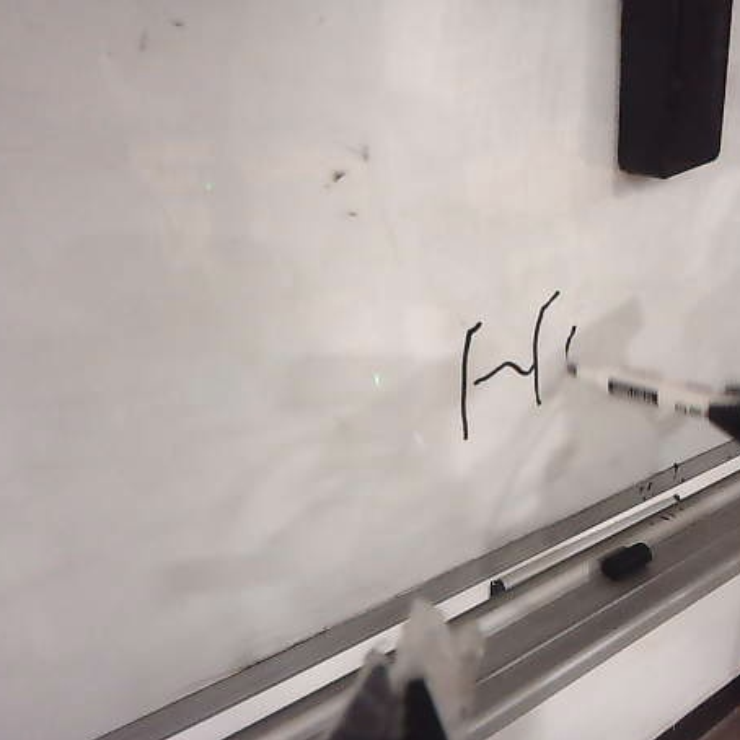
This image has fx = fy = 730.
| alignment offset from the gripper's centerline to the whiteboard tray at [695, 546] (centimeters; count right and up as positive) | (17, -15) |
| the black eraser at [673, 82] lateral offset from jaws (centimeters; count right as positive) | 11 |
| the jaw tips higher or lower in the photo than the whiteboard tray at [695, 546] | lower |
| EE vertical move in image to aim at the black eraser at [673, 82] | up |
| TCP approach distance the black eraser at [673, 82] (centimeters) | 22 |
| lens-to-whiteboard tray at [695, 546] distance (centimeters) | 51 |
